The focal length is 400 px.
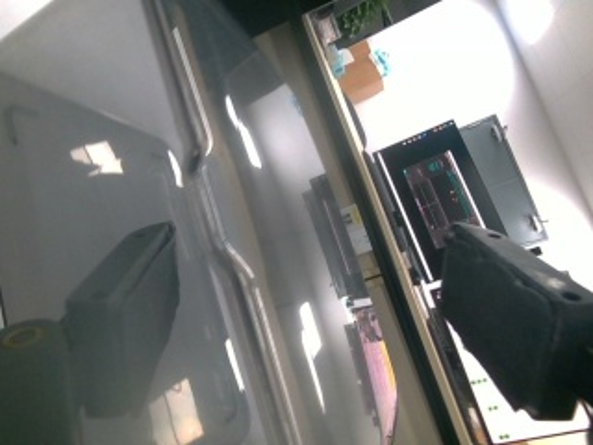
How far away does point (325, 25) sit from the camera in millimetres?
1868

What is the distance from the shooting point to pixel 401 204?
1.736 m

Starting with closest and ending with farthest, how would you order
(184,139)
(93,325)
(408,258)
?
1. (93,325)
2. (184,139)
3. (408,258)

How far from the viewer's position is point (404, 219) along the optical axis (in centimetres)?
172.4

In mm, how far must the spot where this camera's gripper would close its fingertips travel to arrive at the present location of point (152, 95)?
72

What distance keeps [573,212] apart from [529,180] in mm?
452

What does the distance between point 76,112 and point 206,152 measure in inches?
2.32

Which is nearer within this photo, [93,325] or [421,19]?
[93,325]

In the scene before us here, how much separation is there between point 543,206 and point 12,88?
14.086ft

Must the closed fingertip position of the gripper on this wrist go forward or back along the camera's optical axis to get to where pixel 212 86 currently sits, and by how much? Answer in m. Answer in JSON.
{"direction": "forward", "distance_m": 0.024}

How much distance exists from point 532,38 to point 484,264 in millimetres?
4333

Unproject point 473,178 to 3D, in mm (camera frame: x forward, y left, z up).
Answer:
(1654, -708, 175)

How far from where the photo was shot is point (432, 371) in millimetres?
1008

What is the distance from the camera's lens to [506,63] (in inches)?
150.78

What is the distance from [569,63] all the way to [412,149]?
2.447 m

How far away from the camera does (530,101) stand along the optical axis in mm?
3780

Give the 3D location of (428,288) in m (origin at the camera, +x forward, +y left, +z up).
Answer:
(1.668, -0.536, -0.267)

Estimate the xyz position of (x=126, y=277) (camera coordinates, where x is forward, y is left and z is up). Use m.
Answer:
(0.068, 0.029, -0.009)

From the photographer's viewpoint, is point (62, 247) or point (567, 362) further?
point (62, 247)

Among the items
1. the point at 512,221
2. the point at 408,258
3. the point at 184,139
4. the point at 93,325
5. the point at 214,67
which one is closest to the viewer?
the point at 93,325

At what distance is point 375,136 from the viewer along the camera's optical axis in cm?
411.3

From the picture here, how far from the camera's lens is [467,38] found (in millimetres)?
3914

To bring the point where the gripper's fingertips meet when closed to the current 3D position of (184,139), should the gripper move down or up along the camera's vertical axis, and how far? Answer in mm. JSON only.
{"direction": "up", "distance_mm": 32}

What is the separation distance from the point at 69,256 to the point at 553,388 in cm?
14.3

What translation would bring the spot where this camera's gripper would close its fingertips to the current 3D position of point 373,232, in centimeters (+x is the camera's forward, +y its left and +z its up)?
(95.2, -19.7, -2.0)

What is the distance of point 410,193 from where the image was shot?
1.726 meters
